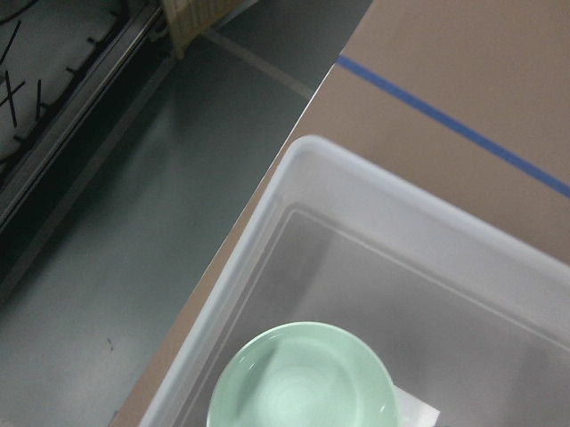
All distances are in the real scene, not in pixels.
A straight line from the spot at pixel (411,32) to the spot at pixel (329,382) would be 30cm long.
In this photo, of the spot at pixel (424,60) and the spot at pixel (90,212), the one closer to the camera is the spot at pixel (424,60).
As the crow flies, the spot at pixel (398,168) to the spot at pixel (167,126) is 83cm.
